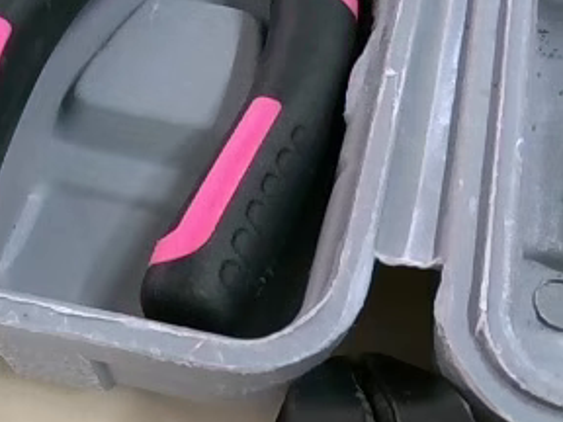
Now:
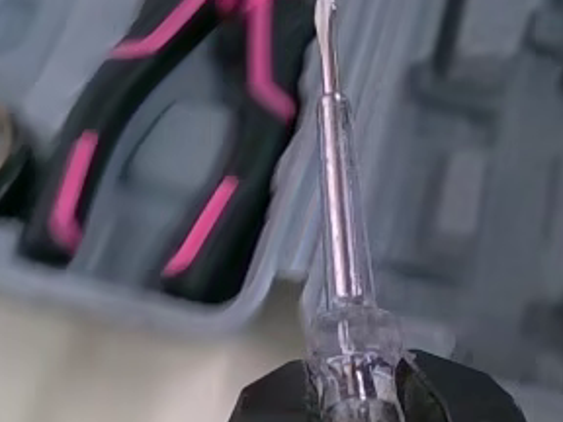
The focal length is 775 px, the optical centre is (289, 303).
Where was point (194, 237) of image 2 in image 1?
[206, 200]
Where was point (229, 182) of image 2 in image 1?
[264, 107]
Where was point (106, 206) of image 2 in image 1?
[30, 160]
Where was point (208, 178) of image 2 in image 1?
[218, 113]
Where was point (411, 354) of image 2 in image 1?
on the gripper
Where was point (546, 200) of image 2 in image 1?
out of view
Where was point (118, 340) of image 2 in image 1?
[53, 404]
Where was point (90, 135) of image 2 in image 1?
out of view
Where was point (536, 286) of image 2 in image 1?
out of view
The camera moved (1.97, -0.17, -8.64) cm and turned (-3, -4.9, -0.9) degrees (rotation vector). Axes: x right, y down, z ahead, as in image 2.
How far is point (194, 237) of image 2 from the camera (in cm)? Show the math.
In image 1: (206, 200)
Lens distortion: small
With the camera's turn undone = (206, 200) rotated by (3, 4.9, 0.9) degrees = (274, 158)
Parallax in x = 274 - 194 = 80 px
Pixels from centre = 274 - 289 = -15 px
Depth = (focal length × move right - pixels from centre × move ahead) / parallax = (775 × 1.97 - (-15) × (-8.64)) / 80 = (1526.75 - 129.6) / 80 = 1397.15 / 80 = 17.5 cm
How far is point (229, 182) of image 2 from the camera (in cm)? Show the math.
In image 1: (264, 107)
Lens distortion: small
With the camera's turn undone = (264, 107) rotated by (3, 4.9, 0.9) degrees = (334, 63)
Parallax in y = 63 - 182 = -119 px
Pixels from centre = 63 - 303 = -240 px
Depth = (focal length × move down - pixels from centre × move ahead) / parallax = (775 × (-0.17) - (-240) × (-8.64)) / (-119) = (-131.75 - 2073.6) / (-119) = -2205.35 / (-119) = 18.5 cm
